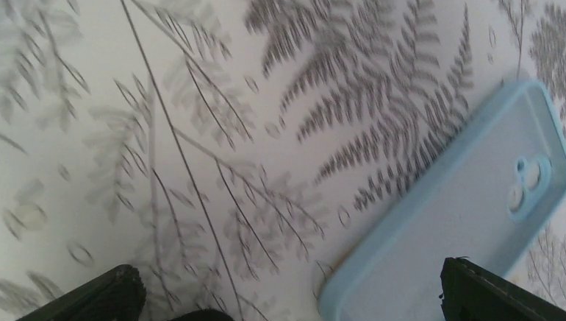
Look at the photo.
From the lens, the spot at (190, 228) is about 102 mm away.
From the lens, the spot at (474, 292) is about 79 mm away.
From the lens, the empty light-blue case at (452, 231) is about 149 mm away.
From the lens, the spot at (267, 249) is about 114 mm away.
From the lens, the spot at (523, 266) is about 184 mm away.
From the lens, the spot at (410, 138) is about 134 mm away.
